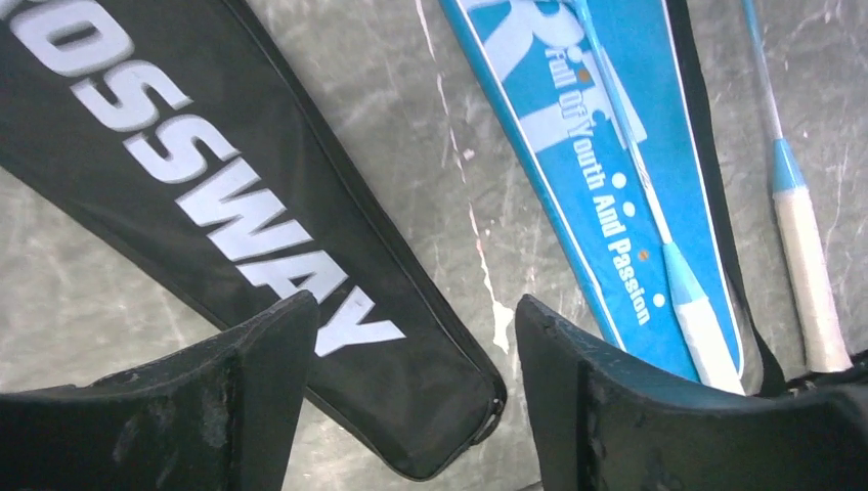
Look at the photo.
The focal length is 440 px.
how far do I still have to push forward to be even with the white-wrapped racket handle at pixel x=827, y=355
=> About 88 mm.
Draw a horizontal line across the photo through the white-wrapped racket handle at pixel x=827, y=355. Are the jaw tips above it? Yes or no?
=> Yes.
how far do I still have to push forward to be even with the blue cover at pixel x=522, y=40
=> About 252 mm.
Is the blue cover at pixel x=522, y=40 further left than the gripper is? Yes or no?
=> No.
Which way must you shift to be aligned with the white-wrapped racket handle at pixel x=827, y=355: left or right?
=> Right.
